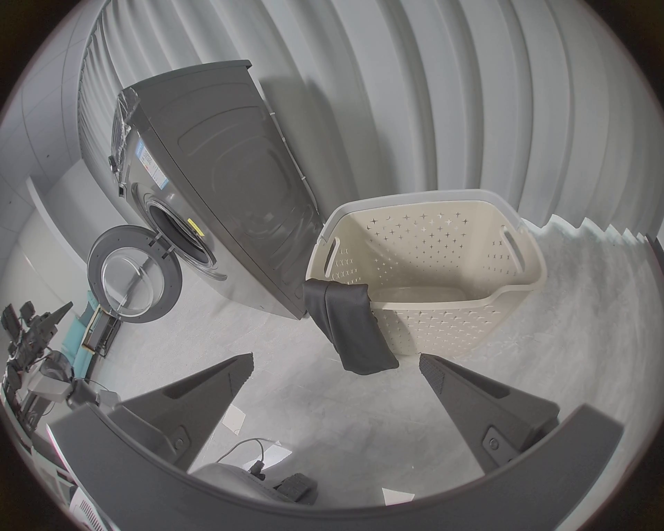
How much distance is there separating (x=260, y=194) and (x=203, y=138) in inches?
8.25

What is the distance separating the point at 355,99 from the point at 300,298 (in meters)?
0.74

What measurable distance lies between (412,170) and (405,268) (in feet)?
1.27

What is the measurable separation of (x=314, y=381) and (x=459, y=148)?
0.91 meters

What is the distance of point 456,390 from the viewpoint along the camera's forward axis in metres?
0.06

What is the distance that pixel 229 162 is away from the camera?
0.37 m

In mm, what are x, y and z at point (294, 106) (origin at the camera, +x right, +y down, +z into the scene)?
(-145, -601, 541)

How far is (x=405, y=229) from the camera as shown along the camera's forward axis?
434 millimetres

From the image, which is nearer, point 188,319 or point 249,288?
point 249,288

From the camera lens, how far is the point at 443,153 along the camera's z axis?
0.52 meters

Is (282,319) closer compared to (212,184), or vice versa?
(212,184)

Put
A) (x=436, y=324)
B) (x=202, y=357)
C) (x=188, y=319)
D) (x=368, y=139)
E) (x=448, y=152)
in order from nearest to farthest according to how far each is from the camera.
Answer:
(x=436, y=324), (x=448, y=152), (x=368, y=139), (x=202, y=357), (x=188, y=319)

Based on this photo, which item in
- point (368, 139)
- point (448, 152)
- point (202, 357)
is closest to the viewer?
point (448, 152)

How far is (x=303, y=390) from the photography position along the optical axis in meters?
0.49

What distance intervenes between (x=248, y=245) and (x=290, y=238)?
6.76 inches

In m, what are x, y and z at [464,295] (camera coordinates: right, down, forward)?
(0.421, 0.099, 0.493)

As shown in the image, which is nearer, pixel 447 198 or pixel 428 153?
pixel 447 198

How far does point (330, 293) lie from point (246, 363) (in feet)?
0.57

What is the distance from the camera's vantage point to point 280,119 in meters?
0.55

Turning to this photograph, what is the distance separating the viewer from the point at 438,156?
546 mm

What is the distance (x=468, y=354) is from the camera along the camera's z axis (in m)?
0.39

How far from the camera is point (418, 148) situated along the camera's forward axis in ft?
1.73

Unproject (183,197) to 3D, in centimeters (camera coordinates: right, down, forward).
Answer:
(-30.6, -13.8, 29.1)
